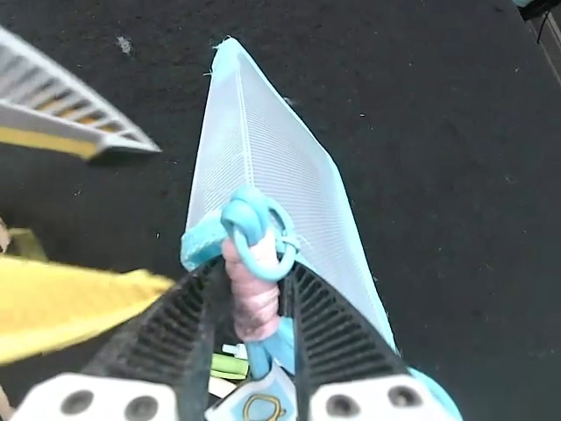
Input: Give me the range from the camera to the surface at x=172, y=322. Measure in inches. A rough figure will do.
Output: 4in
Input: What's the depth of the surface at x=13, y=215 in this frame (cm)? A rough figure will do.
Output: 28cm
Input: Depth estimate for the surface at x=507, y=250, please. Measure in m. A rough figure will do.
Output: 0.37m
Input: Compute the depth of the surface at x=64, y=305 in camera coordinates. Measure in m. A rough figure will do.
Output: 0.08m
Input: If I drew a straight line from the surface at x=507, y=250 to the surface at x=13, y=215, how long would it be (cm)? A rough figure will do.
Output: 41cm
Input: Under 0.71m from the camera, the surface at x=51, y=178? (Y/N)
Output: Y
